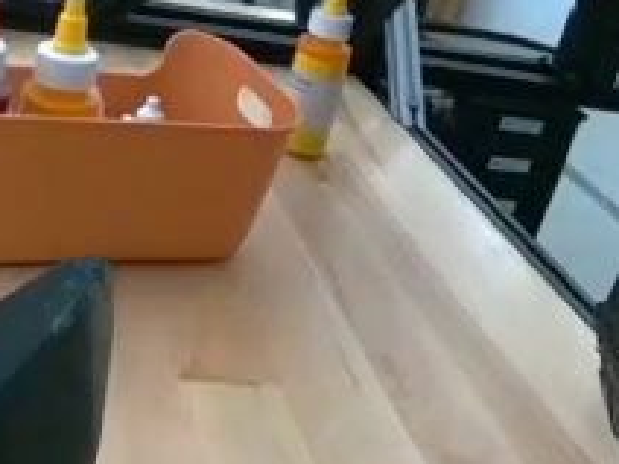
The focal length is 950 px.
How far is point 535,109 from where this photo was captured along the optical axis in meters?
1.059

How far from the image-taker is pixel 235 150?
44.5 cm

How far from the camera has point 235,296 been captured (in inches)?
18.39

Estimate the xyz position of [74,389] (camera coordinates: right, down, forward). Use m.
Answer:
(-0.022, 0.014, 0.089)

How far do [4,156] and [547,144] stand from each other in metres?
0.804

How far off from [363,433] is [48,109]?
20.6 cm

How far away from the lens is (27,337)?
81 millimetres

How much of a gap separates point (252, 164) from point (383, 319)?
0.102 m

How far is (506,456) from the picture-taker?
0.414 m

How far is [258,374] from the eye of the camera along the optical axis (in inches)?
16.45

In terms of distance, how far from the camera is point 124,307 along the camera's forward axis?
44.1cm

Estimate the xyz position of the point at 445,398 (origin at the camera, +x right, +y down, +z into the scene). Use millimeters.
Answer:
(60, 73, 436)

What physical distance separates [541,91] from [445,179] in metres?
0.457

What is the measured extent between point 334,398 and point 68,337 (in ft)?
1.110

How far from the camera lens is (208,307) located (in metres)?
0.453

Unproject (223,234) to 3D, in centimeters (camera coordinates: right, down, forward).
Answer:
(-4.3, 0.0, 47.2)

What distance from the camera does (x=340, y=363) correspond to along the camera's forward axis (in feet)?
1.447
